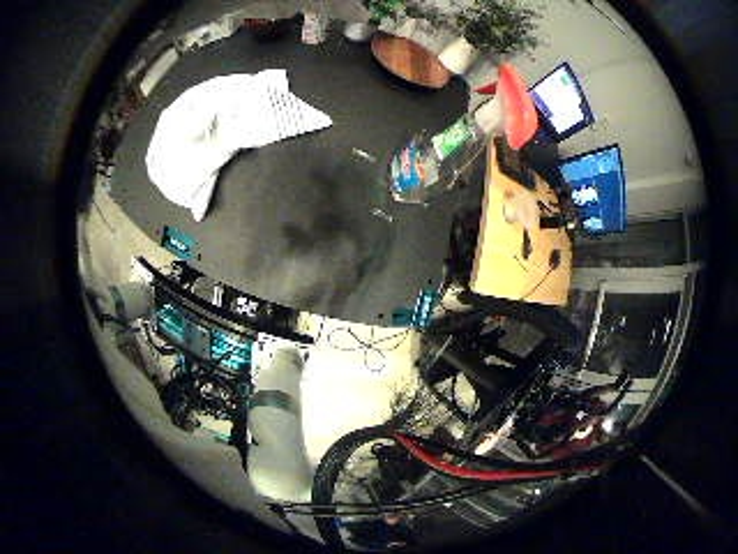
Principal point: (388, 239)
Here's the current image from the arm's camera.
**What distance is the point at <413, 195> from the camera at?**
29.5 centimeters

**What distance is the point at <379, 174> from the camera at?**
34.7 centimeters

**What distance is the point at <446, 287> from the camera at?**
131.5 centimeters

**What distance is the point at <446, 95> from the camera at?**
46.1 centimeters

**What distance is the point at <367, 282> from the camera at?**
32.2 centimeters

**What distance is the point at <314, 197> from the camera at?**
29.3 centimeters

